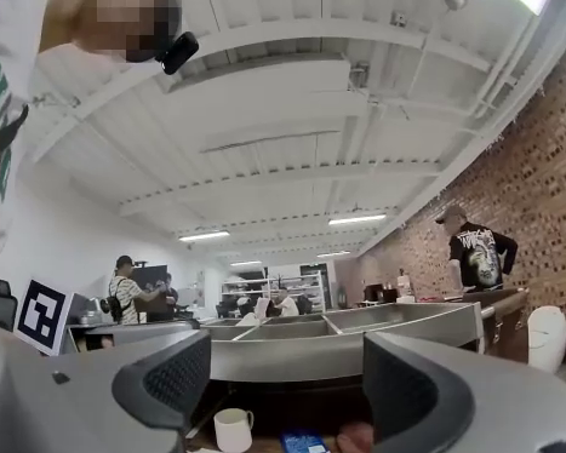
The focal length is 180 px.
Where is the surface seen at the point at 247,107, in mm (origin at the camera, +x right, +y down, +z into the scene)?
(-291, -998, 1376)

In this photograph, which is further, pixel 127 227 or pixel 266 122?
pixel 127 227

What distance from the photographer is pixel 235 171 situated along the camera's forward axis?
2.63 m

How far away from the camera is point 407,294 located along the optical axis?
345.1 centimetres

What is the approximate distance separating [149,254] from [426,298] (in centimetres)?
596.6

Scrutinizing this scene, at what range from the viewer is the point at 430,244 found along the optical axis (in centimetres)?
286.5

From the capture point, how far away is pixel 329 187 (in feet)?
10.46

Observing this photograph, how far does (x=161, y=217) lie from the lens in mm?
3607

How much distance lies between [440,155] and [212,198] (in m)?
4.03

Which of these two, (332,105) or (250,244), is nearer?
(332,105)

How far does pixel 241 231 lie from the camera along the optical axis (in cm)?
444.9

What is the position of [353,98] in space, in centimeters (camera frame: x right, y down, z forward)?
(58.0, -107.8, 131.7)

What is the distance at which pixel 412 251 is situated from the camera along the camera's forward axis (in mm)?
3449

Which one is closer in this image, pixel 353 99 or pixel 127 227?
pixel 353 99

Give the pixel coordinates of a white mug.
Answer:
[232,428]

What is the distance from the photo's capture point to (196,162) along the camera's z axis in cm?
236.8

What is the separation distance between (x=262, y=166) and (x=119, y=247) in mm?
3073

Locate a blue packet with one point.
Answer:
(306,447)

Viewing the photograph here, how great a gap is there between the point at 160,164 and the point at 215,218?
6.359 feet
